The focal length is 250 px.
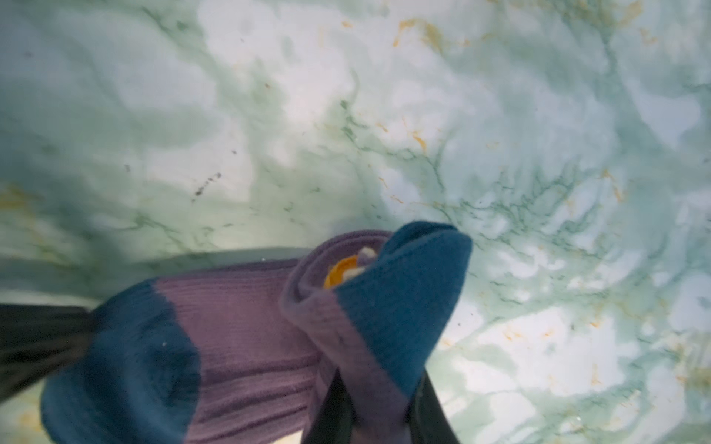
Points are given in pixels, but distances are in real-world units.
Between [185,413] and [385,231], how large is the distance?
10.4 cm

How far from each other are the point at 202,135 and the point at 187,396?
96 mm

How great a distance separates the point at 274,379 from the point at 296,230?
6.1cm

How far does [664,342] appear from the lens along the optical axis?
0.614 ft

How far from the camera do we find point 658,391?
19.6cm

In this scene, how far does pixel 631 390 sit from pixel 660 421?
57mm

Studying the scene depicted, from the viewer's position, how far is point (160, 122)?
3.56 inches

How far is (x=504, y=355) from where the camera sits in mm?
150

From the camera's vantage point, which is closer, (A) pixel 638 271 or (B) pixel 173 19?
(B) pixel 173 19

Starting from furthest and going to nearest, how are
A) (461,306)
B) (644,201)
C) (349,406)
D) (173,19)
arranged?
(644,201), (461,306), (173,19), (349,406)

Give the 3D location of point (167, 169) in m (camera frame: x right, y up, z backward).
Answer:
(-0.079, 0.016, -0.093)

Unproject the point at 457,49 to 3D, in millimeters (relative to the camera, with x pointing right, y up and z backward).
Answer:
(37, 71, -112)

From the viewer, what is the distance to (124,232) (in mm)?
93

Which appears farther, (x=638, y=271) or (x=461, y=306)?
(x=638, y=271)

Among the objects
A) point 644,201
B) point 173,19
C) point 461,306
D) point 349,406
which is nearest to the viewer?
point 349,406

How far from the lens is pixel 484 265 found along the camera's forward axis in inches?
5.32

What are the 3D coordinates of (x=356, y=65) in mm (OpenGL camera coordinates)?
(-8, 59, -103)

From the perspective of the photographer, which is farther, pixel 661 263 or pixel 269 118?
pixel 661 263

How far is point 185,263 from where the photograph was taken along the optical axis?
0.100 meters

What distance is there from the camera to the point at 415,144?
0.377ft

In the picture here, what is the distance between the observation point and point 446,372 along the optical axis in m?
0.141

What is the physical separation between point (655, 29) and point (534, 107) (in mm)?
88

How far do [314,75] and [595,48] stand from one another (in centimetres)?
14.5
